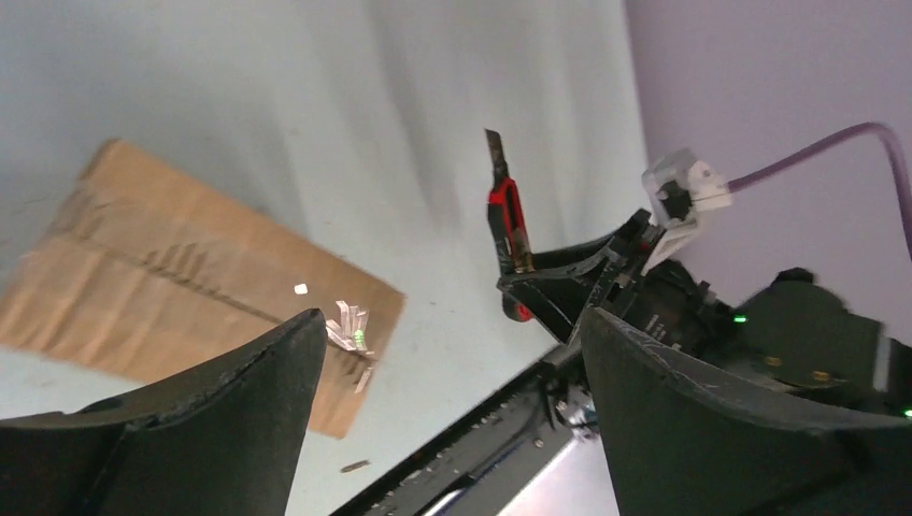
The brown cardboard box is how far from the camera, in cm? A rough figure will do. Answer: 21 centimetres
